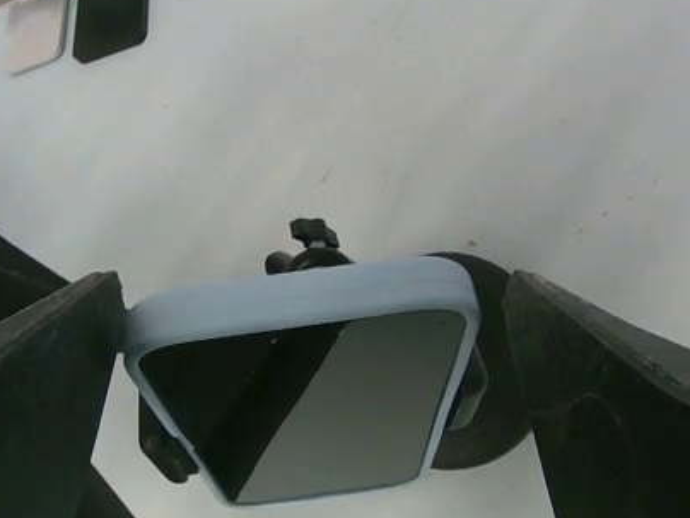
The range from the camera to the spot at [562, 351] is 12.0 centimetres.
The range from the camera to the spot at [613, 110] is 37.0 centimetres.
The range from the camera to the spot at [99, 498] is 41.1 centimetres.
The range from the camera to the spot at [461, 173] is 39.2 centimetres.
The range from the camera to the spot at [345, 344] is 13.8 centimetres.
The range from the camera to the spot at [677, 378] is 8.9 centimetres.
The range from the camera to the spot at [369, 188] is 41.0 centimetres.
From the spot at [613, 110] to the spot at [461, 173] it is 9.0 centimetres.
